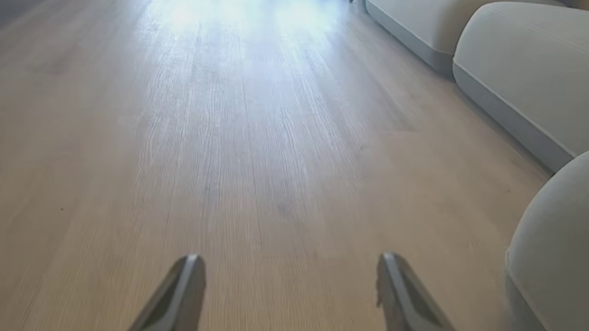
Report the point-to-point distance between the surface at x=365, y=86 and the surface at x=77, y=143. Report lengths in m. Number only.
1.00

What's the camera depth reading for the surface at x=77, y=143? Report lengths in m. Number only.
1.11

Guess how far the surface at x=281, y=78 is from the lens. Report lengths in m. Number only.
1.65

